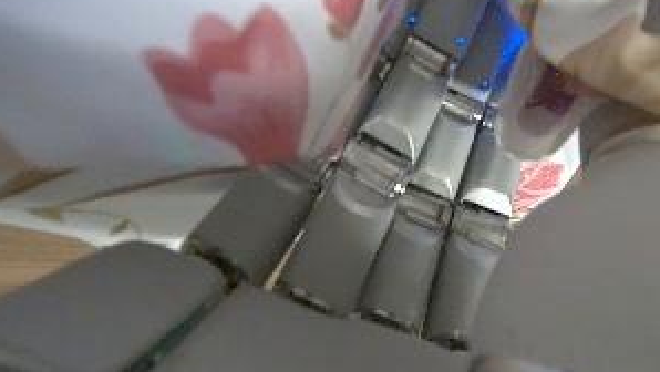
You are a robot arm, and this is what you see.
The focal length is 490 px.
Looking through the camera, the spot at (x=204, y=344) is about 6.4 centimeters away.
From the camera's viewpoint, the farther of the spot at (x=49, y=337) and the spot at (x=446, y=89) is the spot at (x=446, y=89).
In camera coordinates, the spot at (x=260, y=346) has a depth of 6.4 centimeters.
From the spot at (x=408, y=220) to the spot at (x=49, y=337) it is 6.0 centimeters.
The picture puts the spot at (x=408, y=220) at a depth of 9.9 centimeters.
